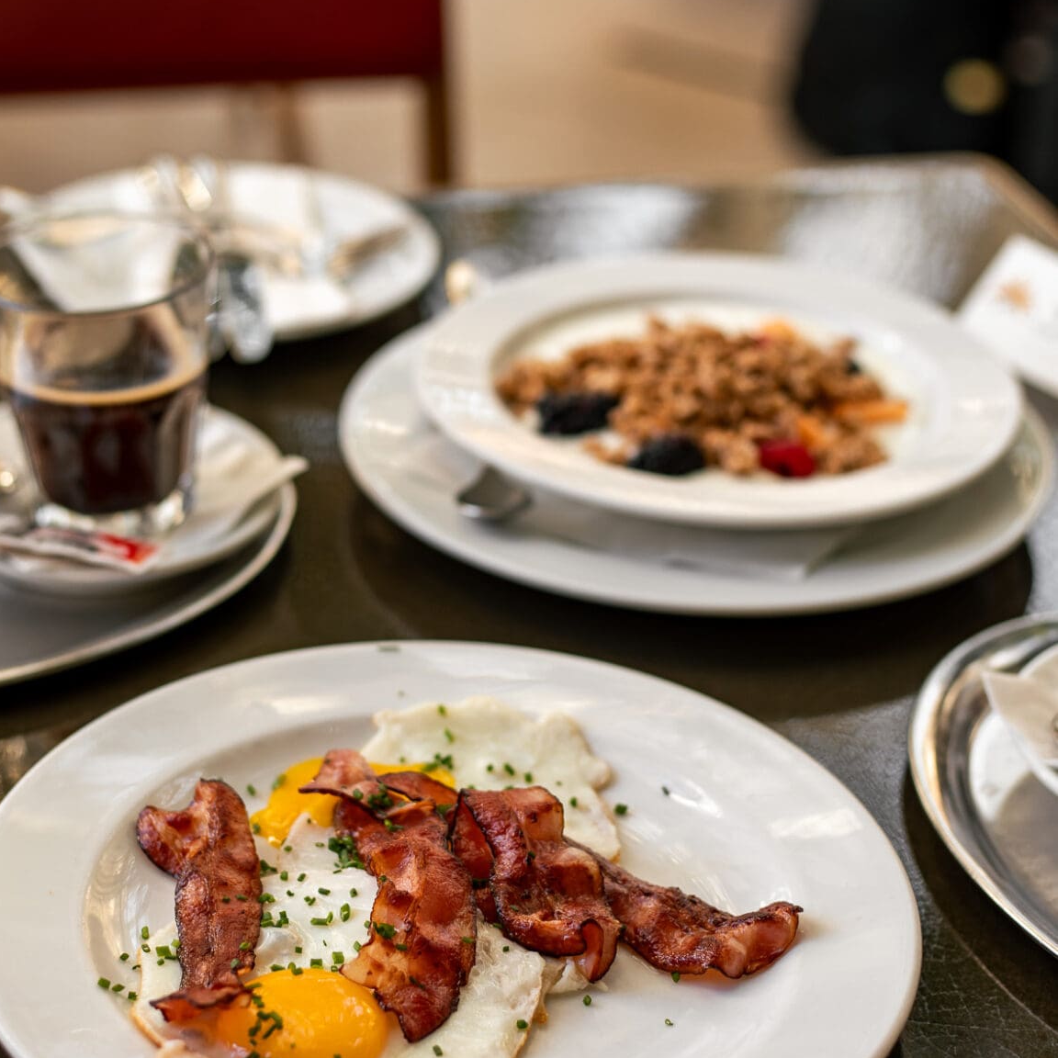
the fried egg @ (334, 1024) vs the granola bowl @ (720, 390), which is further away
the granola bowl
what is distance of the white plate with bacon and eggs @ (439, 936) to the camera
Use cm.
75.3 cm
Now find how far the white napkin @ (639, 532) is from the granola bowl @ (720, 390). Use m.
0.093 m
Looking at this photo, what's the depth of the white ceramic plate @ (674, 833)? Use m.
0.818 m
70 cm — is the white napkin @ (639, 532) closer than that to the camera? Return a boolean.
false
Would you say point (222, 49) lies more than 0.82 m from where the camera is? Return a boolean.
true
